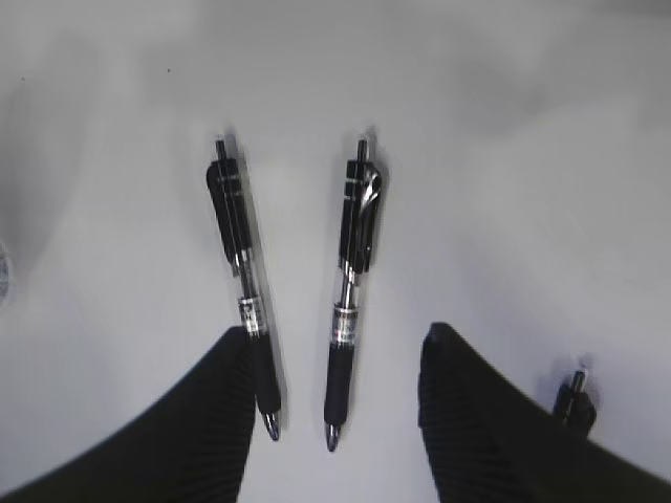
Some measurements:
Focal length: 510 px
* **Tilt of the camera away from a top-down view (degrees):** 20
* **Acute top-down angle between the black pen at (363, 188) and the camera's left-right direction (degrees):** 85
